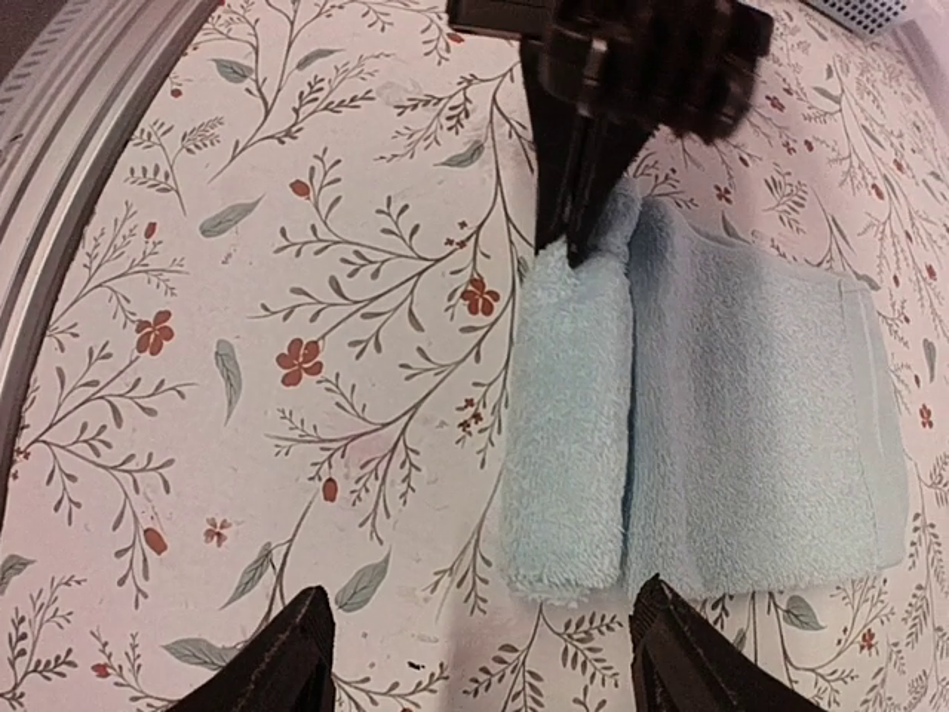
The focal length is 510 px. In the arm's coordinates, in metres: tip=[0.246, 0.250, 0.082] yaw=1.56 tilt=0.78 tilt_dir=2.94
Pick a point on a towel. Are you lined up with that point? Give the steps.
Towel: pixel (571, 356)
Going straight down, the gripper lands at: (444, 573)
Offset right in the picture ≈ 0.038 m
Offset up in the picture ≈ 0.068 m
Picture right, in the arm's axes = (cos(yaw), sin(yaw)) = (cos(1.56), sin(1.56)) = (0.011, 1.000)
Picture up, in the arm's axes = (-sin(yaw), cos(yaw)) = (-1.000, 0.011)
Move = offset right * picture right + offset up * picture up = 0.038 * (0.011, 1.000) + 0.068 * (-1.000, 0.011) = (-0.068, 0.039) m
New position = tip + move = (0.246, 0.250) + (-0.068, 0.039) = (0.178, 0.289) m
Distance to move = sqrt((-0.068)^2 + 0.039^2) = 0.078 m
Lined up (within 0.02 m)? 0.078 >= 0.02, so no
